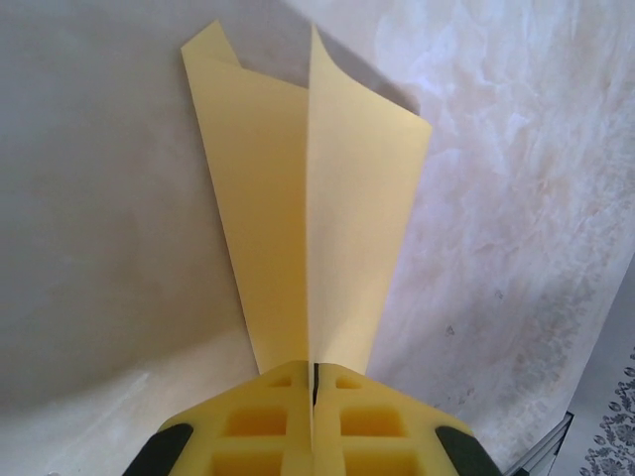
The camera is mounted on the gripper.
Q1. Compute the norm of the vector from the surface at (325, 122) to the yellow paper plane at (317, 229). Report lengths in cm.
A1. 3.0 centimeters.

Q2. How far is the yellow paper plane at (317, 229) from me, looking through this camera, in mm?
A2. 112 millimeters.

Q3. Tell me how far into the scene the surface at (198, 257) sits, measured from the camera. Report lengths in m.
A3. 0.096 meters.

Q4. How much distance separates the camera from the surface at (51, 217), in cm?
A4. 7.2 centimeters.

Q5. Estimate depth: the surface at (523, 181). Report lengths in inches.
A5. 8.2 inches.

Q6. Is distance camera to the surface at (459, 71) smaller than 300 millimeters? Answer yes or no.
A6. Yes.

